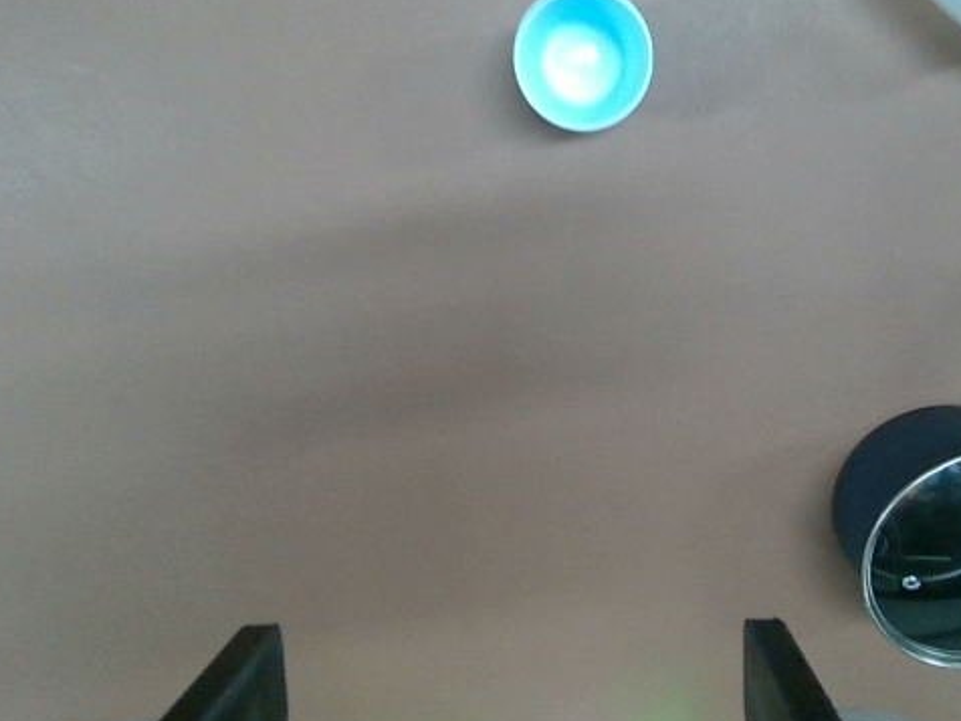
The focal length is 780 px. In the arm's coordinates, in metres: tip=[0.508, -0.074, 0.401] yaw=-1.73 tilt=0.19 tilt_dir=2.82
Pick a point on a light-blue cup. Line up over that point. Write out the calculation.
Light-blue cup: pixel (584, 45)
Going straight down, the gripper lands at: (563, 261)
Error right in the picture ≈ 0.014 m
Error up in the picture ≈ 0.142 m
Picture right, in the arm's axes = (cos(yaw), sin(yaw)) = (cos(-1.73), sin(-1.73)) = (-0.159, -0.987)
Picture up, in the arm's axes = (-sin(yaw), cos(yaw)) = (0.987, -0.159)
Move = error right * picture right + error up * picture up = 0.014 * (-0.159, -0.987) + 0.142 * (0.987, -0.159) = (0.138, -0.036) m
Target = tip + move = (0.508, -0.074) + (0.138, -0.036) = (0.646, -0.110) m
Distance to move = sqrt(0.138^2 + (-0.036)^2) = 0.143 m
Lined up before the move (within 0.02 m)? 0.143 >= 0.02, so no
